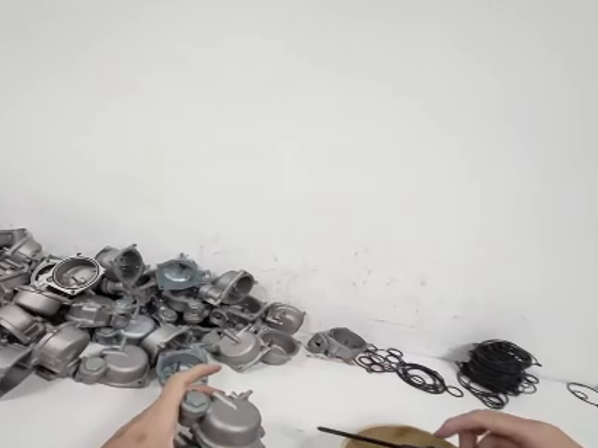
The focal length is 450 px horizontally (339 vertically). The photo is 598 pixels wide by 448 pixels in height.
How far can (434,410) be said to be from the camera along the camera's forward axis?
23.52 inches

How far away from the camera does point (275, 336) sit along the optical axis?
2.062 ft

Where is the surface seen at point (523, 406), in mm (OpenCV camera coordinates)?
(293, 317, 654)

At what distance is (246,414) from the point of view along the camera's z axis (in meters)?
0.391

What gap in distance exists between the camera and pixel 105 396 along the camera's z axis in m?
0.468

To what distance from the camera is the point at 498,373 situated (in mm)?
670

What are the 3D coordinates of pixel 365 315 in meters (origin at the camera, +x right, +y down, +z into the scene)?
(0.095, 0.176, 0.696)

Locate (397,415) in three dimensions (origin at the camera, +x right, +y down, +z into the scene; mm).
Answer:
(113, 295, 568)

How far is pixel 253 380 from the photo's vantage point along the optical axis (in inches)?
21.96

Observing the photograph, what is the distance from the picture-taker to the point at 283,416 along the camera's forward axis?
1.698 ft

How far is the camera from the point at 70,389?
45.9cm

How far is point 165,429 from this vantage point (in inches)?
13.55
